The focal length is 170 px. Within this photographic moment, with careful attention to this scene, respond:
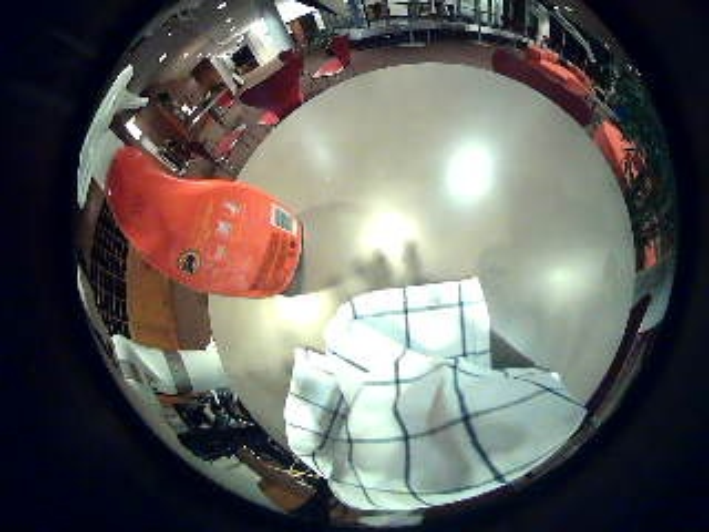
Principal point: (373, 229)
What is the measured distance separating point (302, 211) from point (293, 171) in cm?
9.6

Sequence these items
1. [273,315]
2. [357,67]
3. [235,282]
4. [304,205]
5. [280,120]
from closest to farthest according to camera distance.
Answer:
[235,282] < [273,315] < [304,205] < [280,120] < [357,67]

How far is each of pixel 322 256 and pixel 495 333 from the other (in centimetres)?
21.9

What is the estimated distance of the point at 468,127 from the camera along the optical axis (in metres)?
0.241

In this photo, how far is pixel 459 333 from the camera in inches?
5.36

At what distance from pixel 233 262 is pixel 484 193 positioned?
0.281 metres

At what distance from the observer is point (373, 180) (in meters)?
0.234

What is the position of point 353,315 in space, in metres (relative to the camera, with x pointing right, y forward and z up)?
(-0.020, 0.146, -0.092)

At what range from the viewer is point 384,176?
0.234 metres

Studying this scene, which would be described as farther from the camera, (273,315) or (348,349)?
(273,315)

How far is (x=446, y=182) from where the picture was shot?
0.208m

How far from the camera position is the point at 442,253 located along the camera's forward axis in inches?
6.91

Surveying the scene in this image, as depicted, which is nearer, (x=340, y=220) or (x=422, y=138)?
(x=340, y=220)

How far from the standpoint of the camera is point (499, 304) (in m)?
0.139

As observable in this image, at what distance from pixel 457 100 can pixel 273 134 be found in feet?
1.470

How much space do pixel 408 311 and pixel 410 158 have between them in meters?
0.202

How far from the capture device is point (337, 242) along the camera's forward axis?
8.15 inches

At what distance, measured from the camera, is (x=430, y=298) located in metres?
0.158

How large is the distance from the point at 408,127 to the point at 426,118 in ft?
0.136

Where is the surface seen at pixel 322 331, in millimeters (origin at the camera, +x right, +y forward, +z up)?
(-60, 165, -128)

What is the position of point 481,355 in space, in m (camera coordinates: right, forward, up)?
(0.109, 0.120, -0.139)

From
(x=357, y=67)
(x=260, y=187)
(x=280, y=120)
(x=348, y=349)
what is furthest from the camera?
(x=357, y=67)

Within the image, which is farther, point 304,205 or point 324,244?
point 304,205
